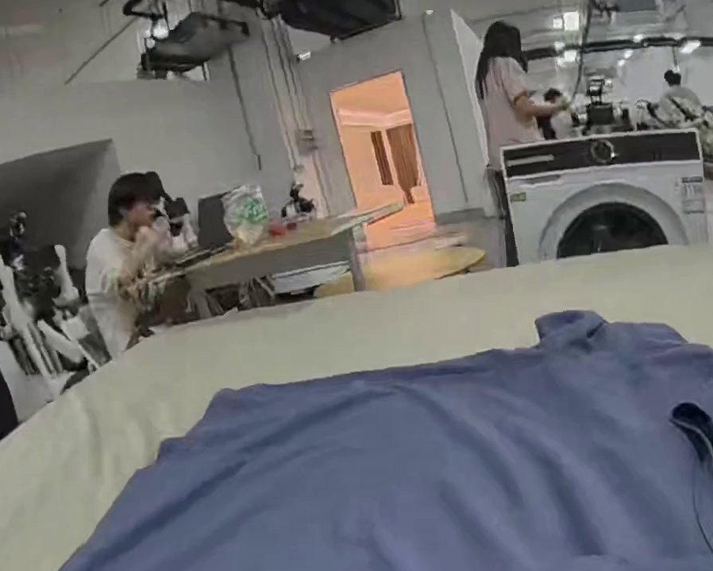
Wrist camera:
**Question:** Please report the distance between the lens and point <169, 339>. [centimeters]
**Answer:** 129

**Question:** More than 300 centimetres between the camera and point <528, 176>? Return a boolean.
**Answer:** false

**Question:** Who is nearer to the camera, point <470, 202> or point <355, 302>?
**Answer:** point <355, 302>

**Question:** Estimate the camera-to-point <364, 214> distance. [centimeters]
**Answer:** 142

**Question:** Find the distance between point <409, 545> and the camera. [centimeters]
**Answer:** 27

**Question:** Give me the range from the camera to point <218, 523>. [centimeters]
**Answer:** 35

